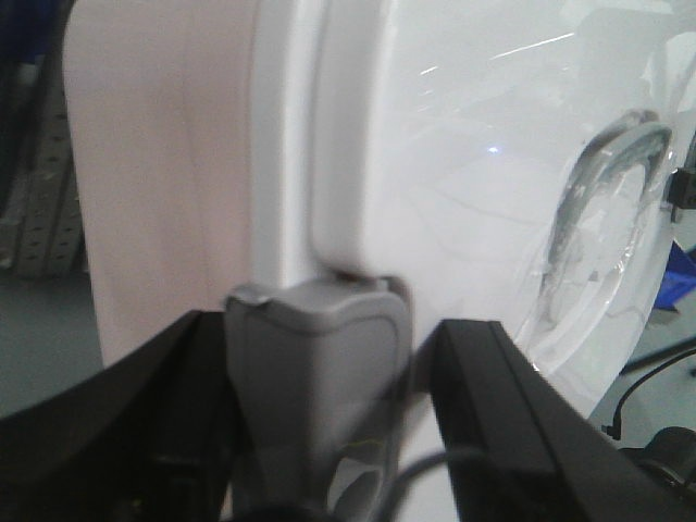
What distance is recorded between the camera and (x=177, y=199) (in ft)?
0.389

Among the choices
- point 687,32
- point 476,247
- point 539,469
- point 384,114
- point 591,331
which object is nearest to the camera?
point 539,469

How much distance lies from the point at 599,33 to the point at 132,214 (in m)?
0.132

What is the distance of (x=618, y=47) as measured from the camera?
163 mm

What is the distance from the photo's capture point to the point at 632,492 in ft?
0.205

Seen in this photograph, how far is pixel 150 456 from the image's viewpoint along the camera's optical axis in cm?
7.5

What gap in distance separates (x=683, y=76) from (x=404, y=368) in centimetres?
21.3

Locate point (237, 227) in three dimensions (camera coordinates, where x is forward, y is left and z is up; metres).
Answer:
(0.105, 0.020, 0.002)

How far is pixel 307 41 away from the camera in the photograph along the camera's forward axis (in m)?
0.089

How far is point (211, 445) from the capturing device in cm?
8.0

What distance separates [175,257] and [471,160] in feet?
0.233

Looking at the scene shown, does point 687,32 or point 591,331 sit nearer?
point 687,32

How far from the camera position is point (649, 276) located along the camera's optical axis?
38.0cm

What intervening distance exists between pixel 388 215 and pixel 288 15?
0.039 metres

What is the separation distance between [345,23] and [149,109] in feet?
0.171

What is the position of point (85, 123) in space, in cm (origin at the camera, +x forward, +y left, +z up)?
(13.7, 6.4, 2.9)

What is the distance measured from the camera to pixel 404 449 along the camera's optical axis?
117mm

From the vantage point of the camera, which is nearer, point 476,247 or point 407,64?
point 407,64

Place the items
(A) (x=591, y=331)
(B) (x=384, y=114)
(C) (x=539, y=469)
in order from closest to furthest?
(C) (x=539, y=469) → (B) (x=384, y=114) → (A) (x=591, y=331)

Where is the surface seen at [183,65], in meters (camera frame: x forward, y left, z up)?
(0.105, 0.030, 0.034)

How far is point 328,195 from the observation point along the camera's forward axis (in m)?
0.095

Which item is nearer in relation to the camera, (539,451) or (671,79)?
(539,451)

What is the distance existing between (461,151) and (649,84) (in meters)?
0.144
